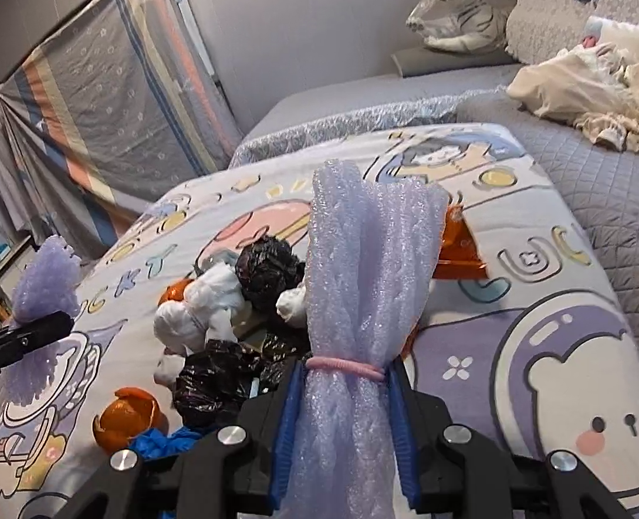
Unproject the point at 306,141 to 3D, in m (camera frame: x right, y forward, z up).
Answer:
(-0.056, 1.400, 0.474)

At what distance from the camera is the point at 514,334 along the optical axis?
208 mm

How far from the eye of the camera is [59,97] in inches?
66.13

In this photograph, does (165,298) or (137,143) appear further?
(137,143)

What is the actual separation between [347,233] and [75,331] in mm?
462

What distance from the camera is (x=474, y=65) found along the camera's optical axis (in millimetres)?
1682

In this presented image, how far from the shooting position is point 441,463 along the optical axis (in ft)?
0.22

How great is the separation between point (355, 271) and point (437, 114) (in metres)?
1.35

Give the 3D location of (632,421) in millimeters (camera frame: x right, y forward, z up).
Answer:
(179, 132, -92)

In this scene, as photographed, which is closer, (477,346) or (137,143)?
(477,346)

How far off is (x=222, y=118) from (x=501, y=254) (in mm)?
1987

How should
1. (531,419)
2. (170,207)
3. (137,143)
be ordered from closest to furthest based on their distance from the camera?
(531,419)
(170,207)
(137,143)

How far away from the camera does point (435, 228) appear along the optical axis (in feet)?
0.41

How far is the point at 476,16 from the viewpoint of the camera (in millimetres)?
1583

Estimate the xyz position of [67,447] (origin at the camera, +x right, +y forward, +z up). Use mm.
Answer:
(-241, 242, -170)

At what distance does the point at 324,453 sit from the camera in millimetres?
92

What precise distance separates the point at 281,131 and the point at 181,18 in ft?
3.50

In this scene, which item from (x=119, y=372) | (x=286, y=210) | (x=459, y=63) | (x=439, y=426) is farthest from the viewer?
(x=459, y=63)

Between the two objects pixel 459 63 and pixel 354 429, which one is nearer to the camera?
pixel 354 429

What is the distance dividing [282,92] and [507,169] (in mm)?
2136

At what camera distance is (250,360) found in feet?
0.70

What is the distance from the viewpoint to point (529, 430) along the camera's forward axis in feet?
0.50

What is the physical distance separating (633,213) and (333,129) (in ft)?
3.71
